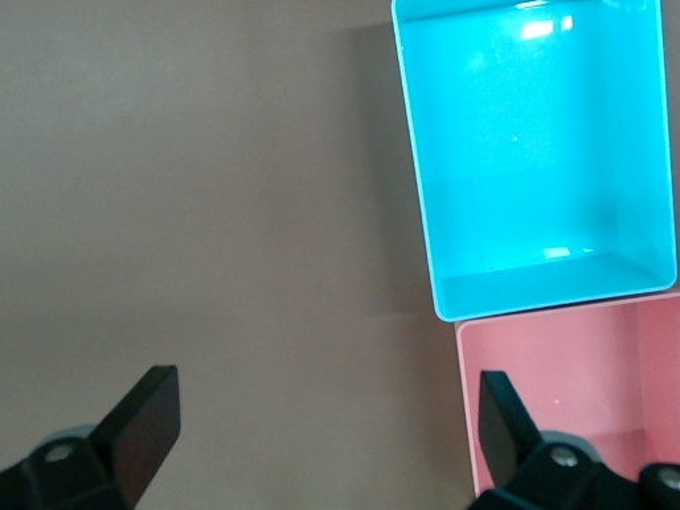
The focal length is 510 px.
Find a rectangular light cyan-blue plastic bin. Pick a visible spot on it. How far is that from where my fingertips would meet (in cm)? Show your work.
Where the fingertips would meet: pixel (333, 381), depth ~ 16.4 cm
Rectangular light cyan-blue plastic bin: pixel (532, 68), depth ~ 56.4 cm
Ahead = object depth - fingertip depth = 56.4 - 16.4 = 40.0 cm
Right of the fingertips ~ 19.3 cm
Down from the fingertips ~ -20.0 cm
Straight-line distance = sqrt(ahead**2 + right**2 + down**2) = sqrt(40.0**2 + 19.3**2 + (-20.0)**2) = 48.7 cm
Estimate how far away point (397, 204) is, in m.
0.588
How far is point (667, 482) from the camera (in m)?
0.095
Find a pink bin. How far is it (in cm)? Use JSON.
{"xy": [603, 371], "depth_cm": 60.8}
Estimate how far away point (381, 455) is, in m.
0.634
